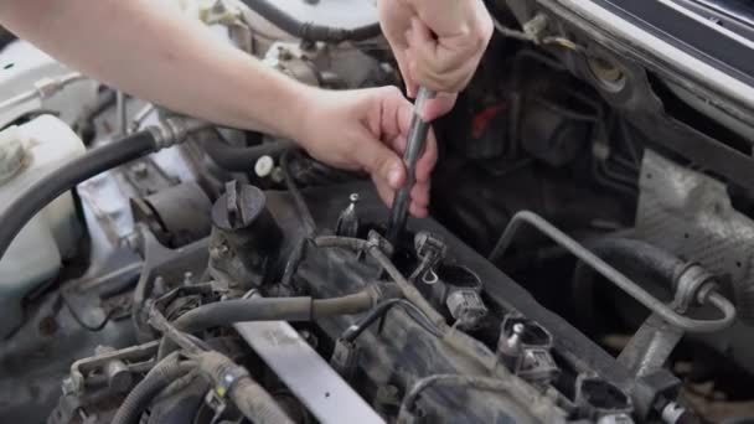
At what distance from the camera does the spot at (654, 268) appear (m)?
about 1.35 m
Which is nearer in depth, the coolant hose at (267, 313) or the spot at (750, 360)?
the coolant hose at (267, 313)
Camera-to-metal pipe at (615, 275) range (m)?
about 1.29 m
